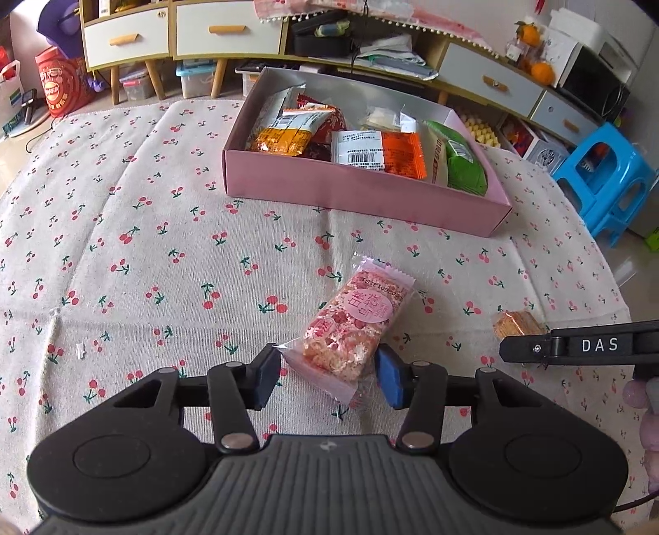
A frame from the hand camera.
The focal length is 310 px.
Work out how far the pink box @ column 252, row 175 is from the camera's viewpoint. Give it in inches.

Around 8.4 inches

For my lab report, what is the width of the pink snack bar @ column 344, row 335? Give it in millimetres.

Around 33 millimetres

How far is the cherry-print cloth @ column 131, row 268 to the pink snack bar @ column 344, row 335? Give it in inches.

Around 6.0 inches

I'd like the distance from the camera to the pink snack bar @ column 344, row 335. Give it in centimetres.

Around 14.8 centimetres

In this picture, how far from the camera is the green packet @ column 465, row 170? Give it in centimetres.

Around 26.1 centimetres

